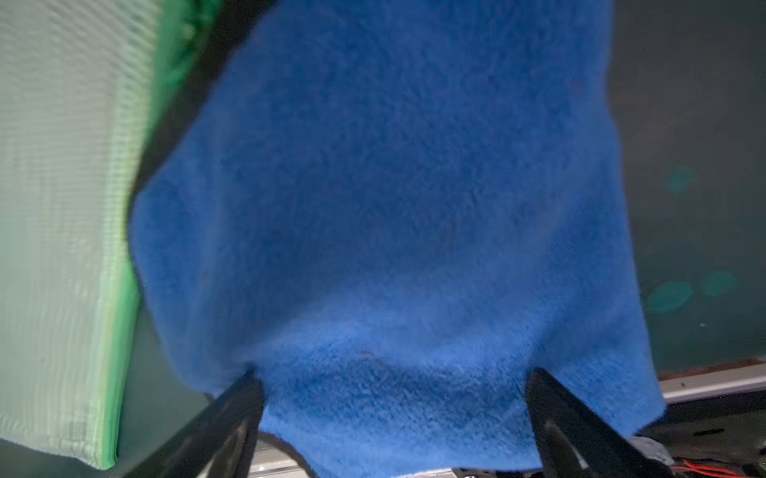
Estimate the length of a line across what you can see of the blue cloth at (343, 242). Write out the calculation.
Physical span ≈ 16.3 cm
Edge pixels: (138, 269), (625, 206)
Span in pixels = sqrt((625 - 138)^2 + (269 - 206)^2) = 491 px
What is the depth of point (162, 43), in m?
0.070
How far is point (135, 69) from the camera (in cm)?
7.4
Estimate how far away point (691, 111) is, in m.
0.078
